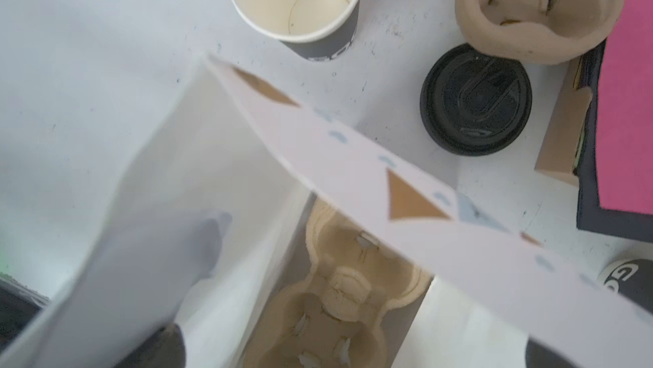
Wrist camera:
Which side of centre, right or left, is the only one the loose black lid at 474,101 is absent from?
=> Left.
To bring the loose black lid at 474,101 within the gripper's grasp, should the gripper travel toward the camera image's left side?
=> No.
